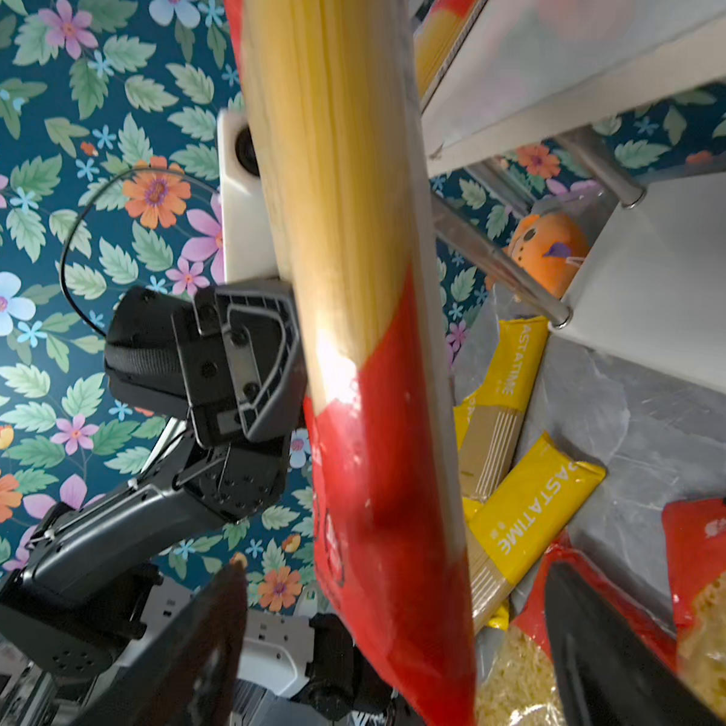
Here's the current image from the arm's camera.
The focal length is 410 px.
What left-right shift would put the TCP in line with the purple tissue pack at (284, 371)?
No purple tissue pack in view, so I can't say.
